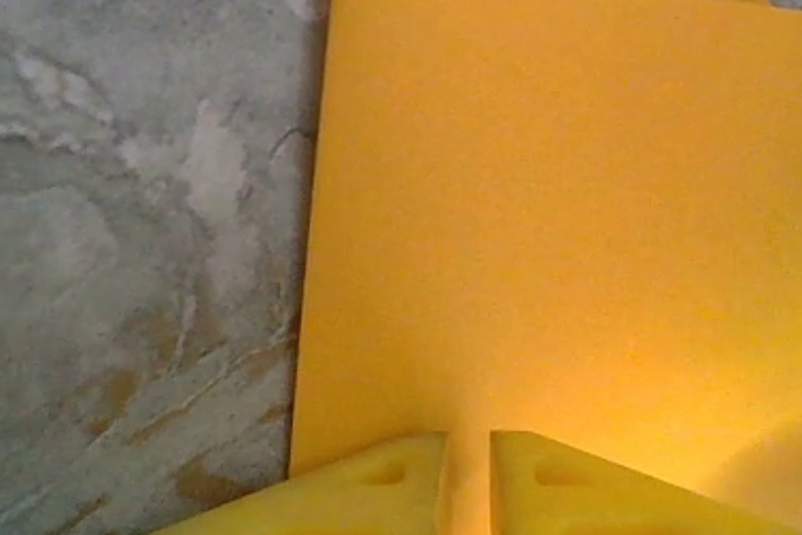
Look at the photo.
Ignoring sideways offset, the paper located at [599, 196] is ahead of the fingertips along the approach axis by 0.021 meters.
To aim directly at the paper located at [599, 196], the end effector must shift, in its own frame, up.
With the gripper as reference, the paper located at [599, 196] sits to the right.
